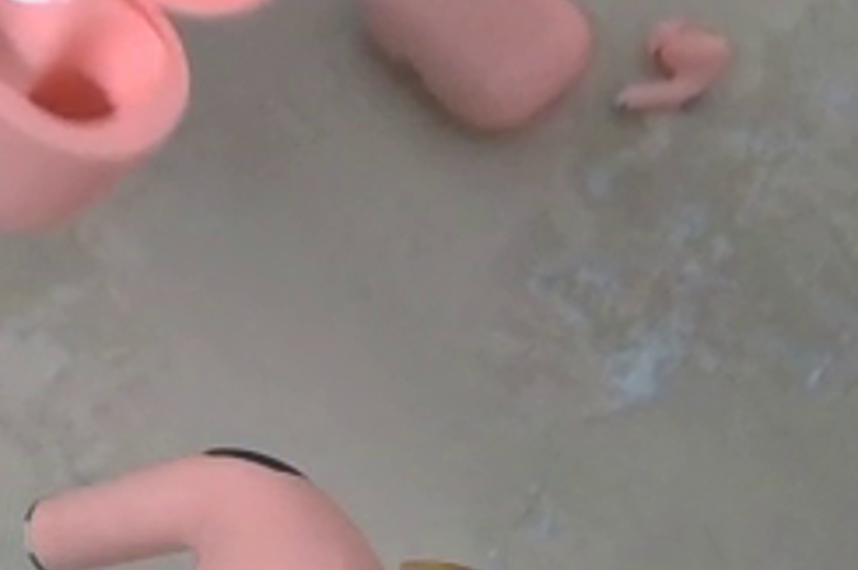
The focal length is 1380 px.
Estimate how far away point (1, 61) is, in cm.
13.0
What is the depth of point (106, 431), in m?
0.328
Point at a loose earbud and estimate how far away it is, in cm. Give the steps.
Pixel: (674, 68)
Endpoints: (656, 109), (701, 30)
Size in pixels = sqrt((701 - 656)^2 + (109 - 30)^2) = 91 px
Physical size ≈ 2.4 cm
Depth = focal length * physical size / size in pixels = 1380 * 2.4 / 91 = 36.4 cm
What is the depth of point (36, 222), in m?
0.137
